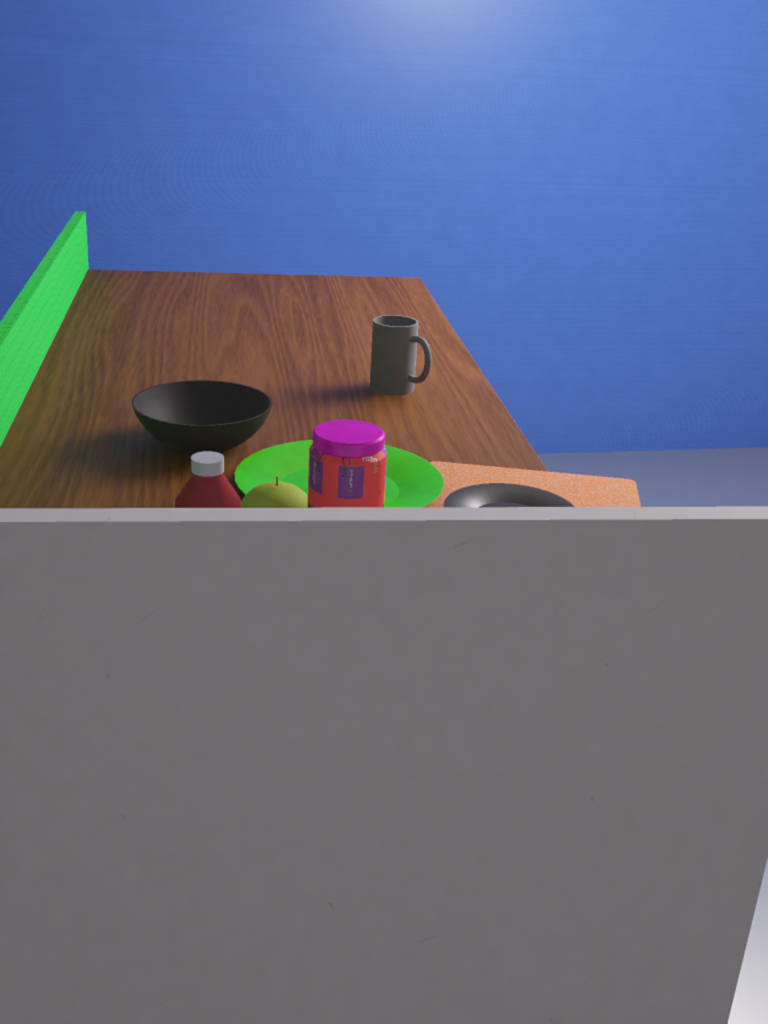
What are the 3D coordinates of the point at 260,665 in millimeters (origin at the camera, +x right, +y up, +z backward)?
(-82, -102, -763)

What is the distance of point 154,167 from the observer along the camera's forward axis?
131.63 inches

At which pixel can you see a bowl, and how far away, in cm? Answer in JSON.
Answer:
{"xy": [202, 410], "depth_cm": 153.8}

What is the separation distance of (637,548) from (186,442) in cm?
77.2

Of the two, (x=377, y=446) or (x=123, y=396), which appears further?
(x=123, y=396)

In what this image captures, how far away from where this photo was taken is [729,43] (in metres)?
3.542

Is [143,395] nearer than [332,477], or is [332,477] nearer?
[332,477]

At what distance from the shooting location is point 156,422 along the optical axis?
4.581ft

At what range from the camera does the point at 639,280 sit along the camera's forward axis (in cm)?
380.5

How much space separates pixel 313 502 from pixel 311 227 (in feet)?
8.315

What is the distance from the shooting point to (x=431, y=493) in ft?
4.351

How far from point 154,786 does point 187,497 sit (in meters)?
0.332

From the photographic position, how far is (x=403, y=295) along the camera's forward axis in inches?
89.84

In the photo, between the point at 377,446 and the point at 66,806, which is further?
the point at 377,446

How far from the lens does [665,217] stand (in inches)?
146.95

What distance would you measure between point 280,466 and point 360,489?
1.006ft

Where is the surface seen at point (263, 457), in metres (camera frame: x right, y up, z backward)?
(-0.147, 0.067, -1.402)

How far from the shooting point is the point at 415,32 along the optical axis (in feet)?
10.954
